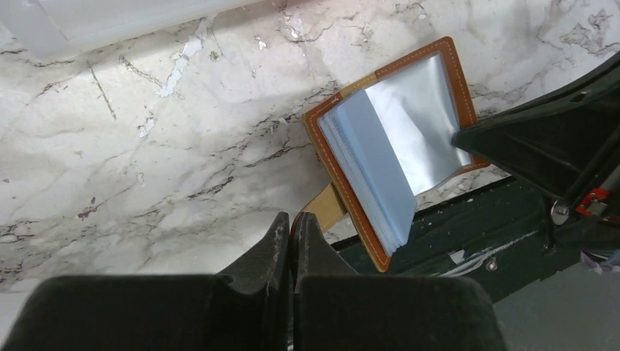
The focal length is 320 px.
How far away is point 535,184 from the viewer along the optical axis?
0.695ft

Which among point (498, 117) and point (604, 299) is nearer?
point (498, 117)

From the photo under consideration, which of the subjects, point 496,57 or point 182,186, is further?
point 496,57

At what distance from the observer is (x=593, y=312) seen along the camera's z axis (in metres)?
0.392

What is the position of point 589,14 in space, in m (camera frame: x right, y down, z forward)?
(0.264, -0.158, 0.300)

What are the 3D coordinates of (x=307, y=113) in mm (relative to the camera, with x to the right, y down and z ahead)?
(-3, -36, 177)

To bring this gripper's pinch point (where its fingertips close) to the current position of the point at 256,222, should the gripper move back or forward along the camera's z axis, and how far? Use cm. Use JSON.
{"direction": "forward", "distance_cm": 7.0}

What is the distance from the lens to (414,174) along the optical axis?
0.770 feet

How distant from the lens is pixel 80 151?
0.574 feet

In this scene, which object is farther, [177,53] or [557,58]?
[557,58]

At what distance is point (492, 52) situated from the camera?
26.7 cm

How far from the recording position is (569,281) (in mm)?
363

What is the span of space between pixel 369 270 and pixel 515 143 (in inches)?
5.70

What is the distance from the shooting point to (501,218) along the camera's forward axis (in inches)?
12.08

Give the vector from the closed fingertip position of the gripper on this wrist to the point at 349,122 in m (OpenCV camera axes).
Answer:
(0.027, -0.050, 0.023)

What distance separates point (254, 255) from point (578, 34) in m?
0.378

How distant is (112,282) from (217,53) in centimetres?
18.4

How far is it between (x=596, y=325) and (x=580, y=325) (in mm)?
36

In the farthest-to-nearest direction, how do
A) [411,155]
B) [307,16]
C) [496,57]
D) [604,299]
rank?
1. [604,299]
2. [496,57]
3. [411,155]
4. [307,16]

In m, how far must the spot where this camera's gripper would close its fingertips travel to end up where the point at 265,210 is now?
0.076

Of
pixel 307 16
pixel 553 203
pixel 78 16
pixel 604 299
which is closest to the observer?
pixel 78 16

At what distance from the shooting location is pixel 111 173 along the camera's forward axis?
0.599ft

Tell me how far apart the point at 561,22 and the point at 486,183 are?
6.41 inches

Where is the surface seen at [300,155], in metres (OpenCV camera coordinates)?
(-0.009, -0.017, 0.222)

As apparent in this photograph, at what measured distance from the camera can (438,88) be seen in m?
0.229

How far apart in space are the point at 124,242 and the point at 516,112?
0.881 feet

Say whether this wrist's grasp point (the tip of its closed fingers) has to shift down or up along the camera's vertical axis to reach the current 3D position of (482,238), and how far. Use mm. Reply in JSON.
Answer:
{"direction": "down", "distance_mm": 39}
